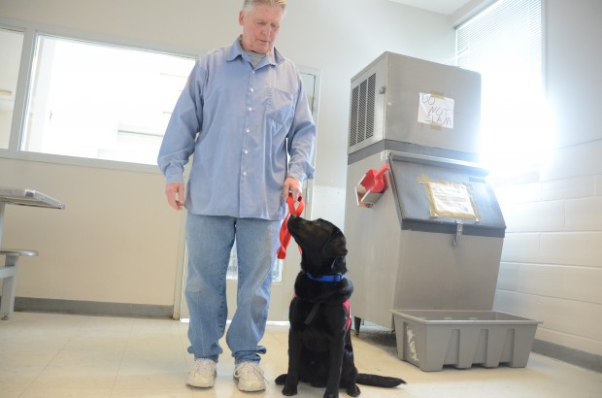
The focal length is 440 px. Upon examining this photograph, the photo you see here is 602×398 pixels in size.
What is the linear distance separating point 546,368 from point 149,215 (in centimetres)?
243

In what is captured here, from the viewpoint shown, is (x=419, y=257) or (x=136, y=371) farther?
(x=419, y=257)

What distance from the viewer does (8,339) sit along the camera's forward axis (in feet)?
6.49

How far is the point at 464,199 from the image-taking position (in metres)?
2.34

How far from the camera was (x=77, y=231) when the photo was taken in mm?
2795

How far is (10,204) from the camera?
2.71m

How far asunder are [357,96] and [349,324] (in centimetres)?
180

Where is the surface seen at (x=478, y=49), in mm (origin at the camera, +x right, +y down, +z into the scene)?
(1337, -1124, 3314)

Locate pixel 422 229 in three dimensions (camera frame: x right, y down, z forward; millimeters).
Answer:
(611, 153, 2203)

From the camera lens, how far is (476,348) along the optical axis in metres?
2.01

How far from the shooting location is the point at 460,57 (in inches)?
139

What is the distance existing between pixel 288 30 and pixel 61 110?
172 cm

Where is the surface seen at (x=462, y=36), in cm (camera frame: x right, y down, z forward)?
(131, -132, 355)

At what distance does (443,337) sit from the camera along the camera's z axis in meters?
1.92

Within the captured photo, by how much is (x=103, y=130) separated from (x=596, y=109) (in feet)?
10.2

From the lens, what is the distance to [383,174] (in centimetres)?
235

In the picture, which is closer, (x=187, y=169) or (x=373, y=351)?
(x=373, y=351)

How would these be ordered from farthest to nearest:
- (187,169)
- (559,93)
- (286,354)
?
(187,169), (559,93), (286,354)

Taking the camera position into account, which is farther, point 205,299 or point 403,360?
point 403,360

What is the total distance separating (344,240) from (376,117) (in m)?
1.35

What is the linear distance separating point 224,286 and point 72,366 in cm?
66

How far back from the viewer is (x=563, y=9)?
2518 mm

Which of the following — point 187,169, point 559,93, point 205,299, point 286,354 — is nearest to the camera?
point 205,299
